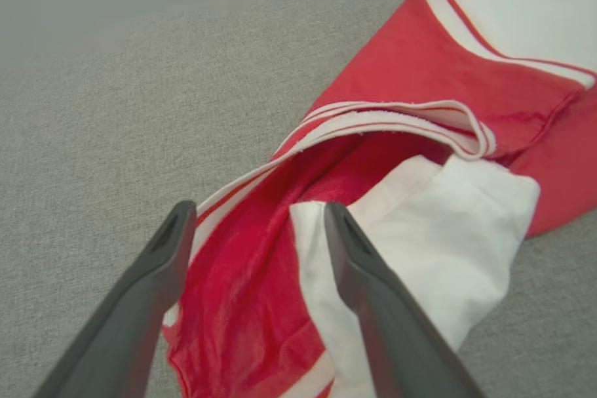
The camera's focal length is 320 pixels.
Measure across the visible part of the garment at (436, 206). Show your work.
Real size ≈ 12.7 cm
Edges: (329, 87), (507, 284)
Size in the image = sqrt((507 - 329)^2 + (284 - 87)^2) = 266 px
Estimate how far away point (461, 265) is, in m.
0.117
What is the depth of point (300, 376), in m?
0.119
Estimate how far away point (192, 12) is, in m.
0.316
